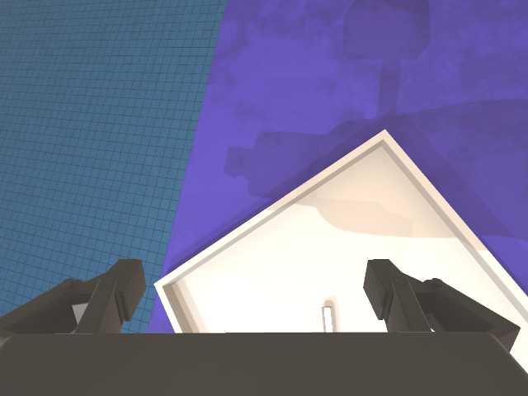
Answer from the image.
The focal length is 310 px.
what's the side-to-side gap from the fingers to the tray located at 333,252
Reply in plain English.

That's 0.066 m to the right.

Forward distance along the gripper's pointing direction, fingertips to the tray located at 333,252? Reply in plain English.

Approximately 0.097 m.

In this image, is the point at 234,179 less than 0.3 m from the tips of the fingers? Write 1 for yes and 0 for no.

1

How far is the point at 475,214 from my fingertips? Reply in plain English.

I'd put it at 0.196 m.

